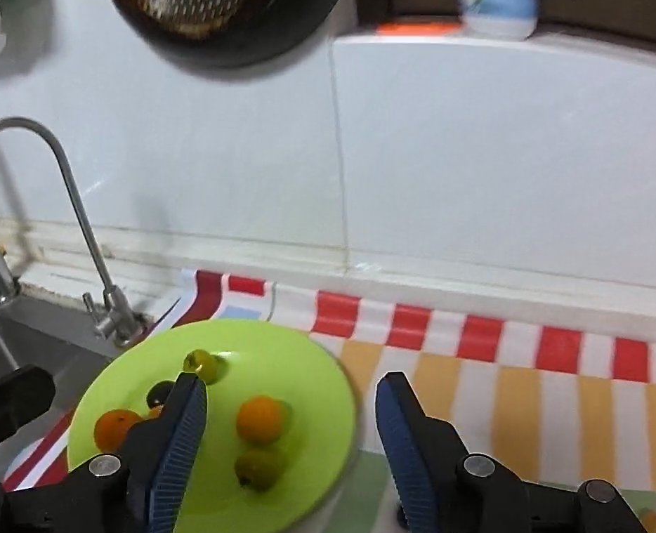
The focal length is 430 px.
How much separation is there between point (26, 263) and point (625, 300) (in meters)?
0.78

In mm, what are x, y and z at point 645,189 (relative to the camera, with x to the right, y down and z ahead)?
(255, -60, 273)

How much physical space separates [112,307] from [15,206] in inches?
13.00

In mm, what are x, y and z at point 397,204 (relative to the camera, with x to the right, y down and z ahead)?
(58, -52, 357)

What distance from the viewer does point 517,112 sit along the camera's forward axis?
282 millimetres

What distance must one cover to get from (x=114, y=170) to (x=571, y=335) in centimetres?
49.6

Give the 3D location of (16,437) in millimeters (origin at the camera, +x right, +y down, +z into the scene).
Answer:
(-292, 164, 309)

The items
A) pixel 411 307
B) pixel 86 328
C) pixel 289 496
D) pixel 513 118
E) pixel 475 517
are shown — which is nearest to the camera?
pixel 475 517

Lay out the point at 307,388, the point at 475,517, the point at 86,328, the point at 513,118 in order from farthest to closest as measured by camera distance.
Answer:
the point at 86,328 → the point at 307,388 → the point at 513,118 → the point at 475,517

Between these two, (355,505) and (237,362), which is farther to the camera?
(237,362)

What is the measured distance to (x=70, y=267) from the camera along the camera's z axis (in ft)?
1.73

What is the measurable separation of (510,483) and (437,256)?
31.4 cm

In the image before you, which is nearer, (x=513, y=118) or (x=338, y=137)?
(x=513, y=118)

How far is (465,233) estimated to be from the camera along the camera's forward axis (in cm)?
35.0

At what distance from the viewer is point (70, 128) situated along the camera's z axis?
0.42 meters

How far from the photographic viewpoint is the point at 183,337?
37.2 cm

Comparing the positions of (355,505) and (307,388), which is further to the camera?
(307,388)

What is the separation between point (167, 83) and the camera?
35.5cm

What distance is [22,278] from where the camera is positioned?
1.720 feet

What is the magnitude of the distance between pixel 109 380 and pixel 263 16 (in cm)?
31.6

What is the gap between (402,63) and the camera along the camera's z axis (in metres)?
0.29

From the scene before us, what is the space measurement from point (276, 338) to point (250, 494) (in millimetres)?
144

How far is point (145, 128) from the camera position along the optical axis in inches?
15.38
